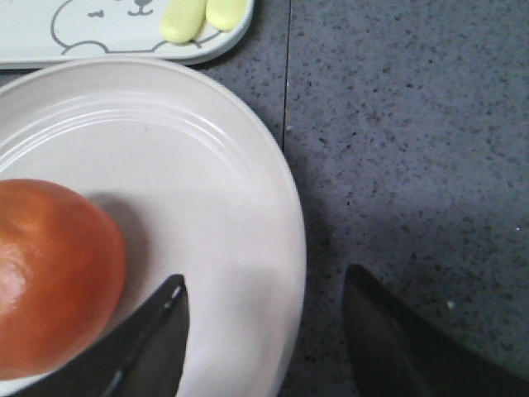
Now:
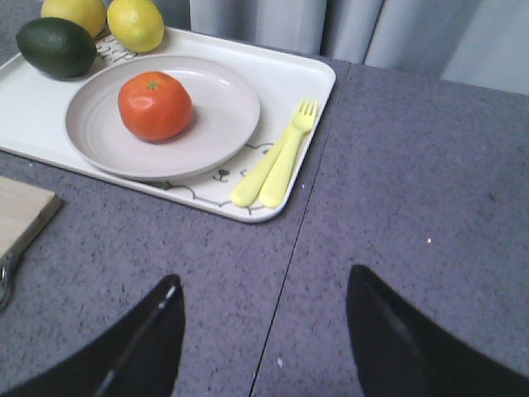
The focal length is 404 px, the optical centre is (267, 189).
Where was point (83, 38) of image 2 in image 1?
out of view
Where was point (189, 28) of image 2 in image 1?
out of view
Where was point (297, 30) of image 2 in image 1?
out of view
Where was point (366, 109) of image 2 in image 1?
out of view
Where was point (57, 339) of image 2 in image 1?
out of view
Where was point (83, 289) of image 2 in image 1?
out of view
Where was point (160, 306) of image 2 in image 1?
on the gripper
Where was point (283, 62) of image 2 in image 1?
out of view
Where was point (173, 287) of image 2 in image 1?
on the gripper
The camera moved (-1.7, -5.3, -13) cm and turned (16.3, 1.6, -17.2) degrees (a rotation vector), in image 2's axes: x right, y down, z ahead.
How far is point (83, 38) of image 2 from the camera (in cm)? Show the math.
In image 1: out of view, so can't triangulate
Estimated depth ≈ 47.6 cm
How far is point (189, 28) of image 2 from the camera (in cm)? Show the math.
In image 1: out of view, so can't triangulate
Estimated depth ≈ 59.4 cm
